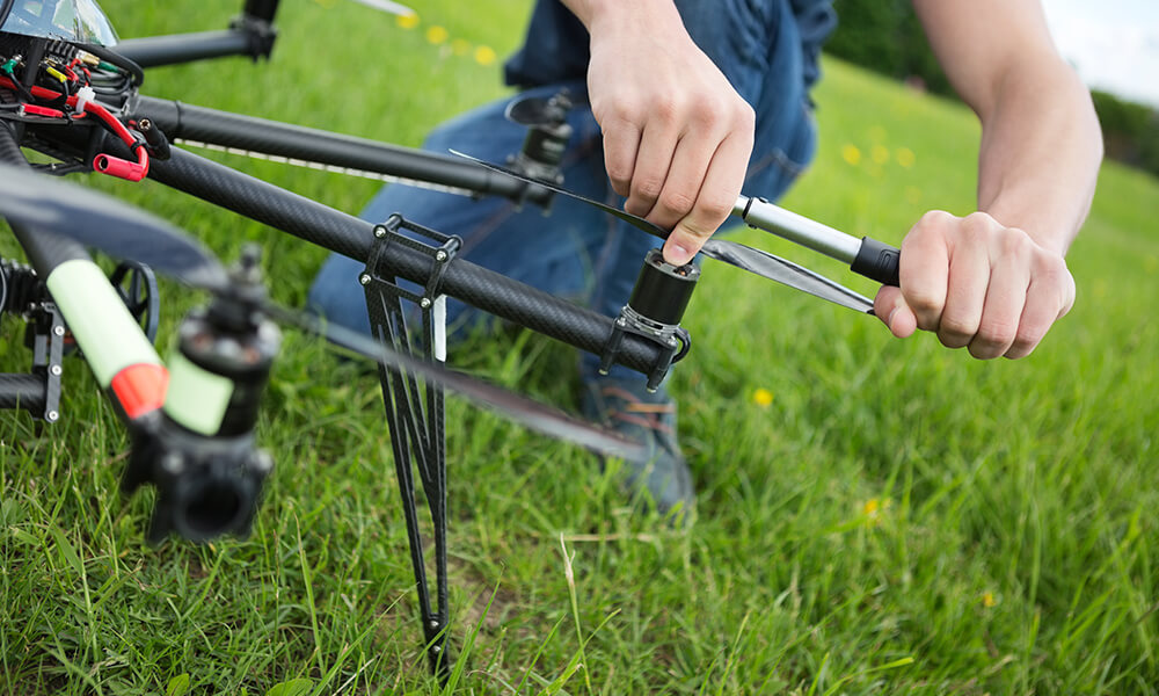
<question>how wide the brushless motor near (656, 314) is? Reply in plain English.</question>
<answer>The brushless motor near (656, 314) is roughly 1.5 inches across.</answer>
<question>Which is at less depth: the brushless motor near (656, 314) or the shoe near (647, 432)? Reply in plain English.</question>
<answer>From the camera's viewpoint, the closer of the brushless motor near (656, 314) and the shoe near (647, 432) is the brushless motor.</answer>
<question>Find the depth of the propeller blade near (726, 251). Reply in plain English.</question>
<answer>The propeller blade near (726, 251) appears at a camera distance of 26.7 inches.</answer>
